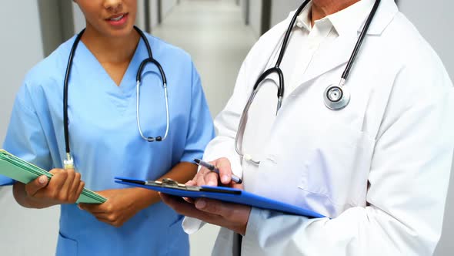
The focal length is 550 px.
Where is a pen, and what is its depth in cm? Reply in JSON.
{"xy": [215, 170], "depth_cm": 94.5}
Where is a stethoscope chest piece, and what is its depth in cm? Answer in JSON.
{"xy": [336, 97], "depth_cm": 83.4}
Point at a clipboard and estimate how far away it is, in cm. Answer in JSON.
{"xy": [218, 195], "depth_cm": 76.5}
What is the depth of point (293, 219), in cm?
85.1
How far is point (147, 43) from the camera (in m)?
1.15
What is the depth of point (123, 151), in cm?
106.5
